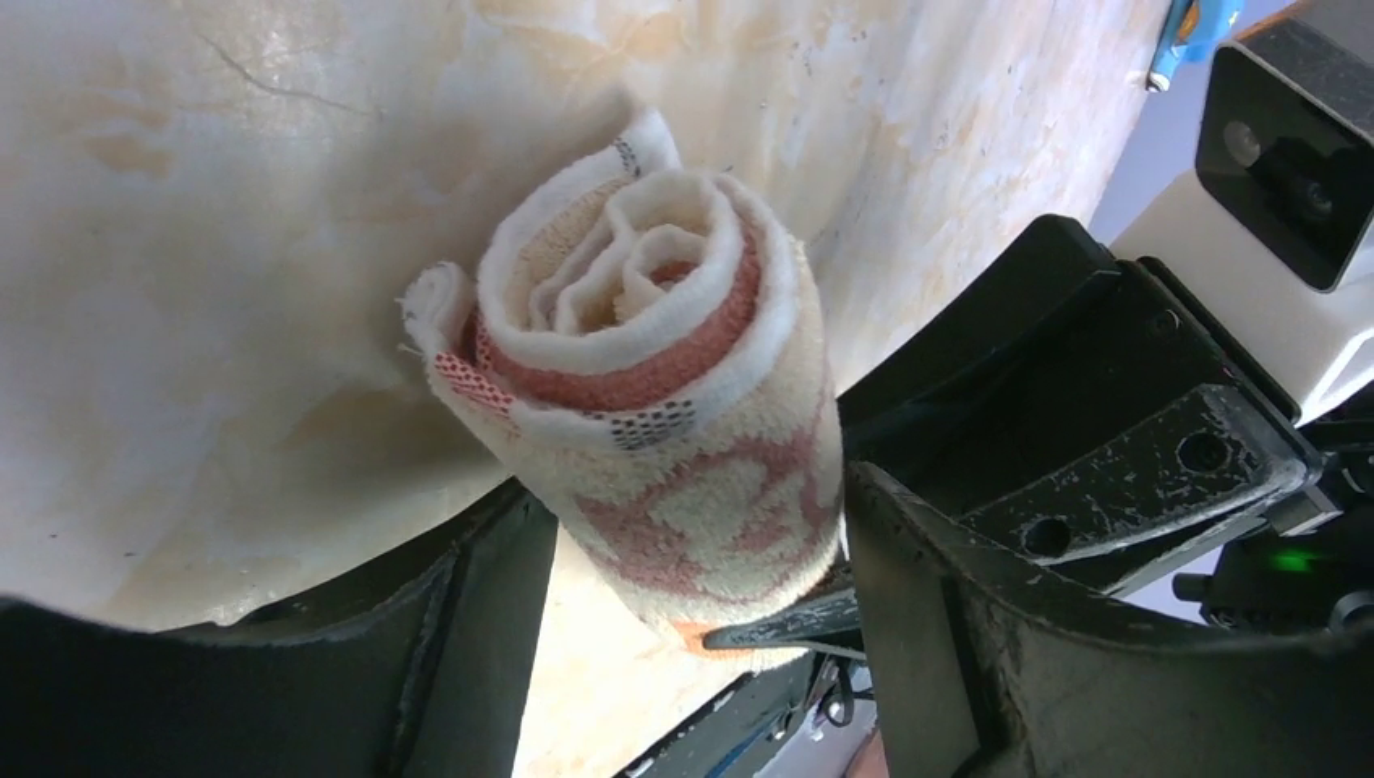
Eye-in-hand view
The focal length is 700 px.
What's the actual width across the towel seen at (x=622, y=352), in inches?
The towel seen at (x=622, y=352): about 2.1 in.
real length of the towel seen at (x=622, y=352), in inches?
Roughly 3.4 in.
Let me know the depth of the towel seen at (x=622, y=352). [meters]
I'd estimate 0.093 m.
